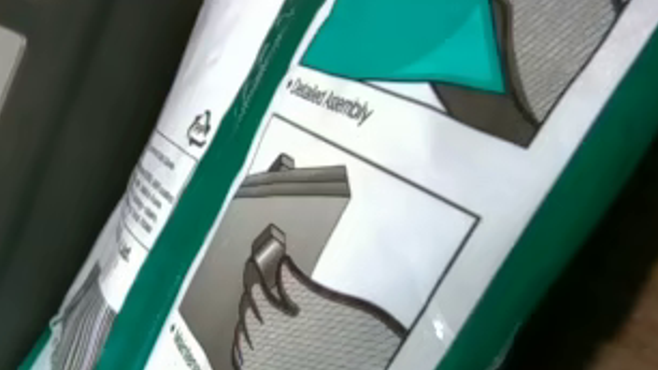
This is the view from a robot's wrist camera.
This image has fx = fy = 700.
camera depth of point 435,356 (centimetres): 7.7
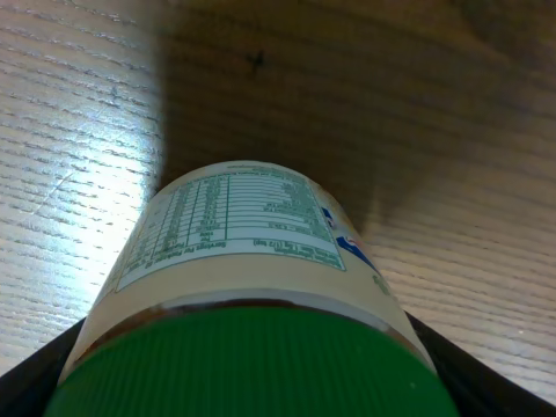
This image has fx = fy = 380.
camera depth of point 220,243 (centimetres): 6.4
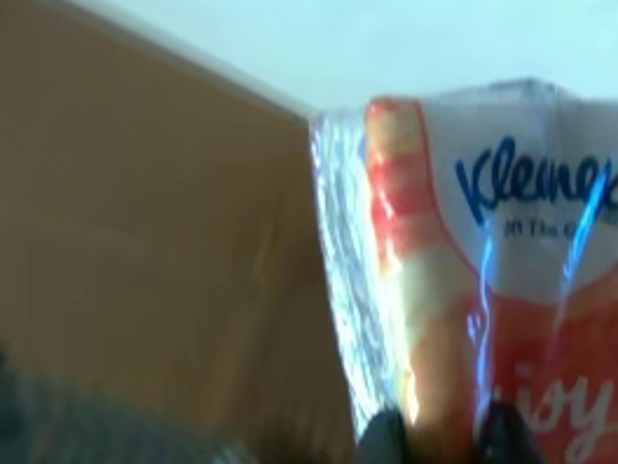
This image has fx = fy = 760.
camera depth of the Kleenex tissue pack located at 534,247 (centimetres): 8.9
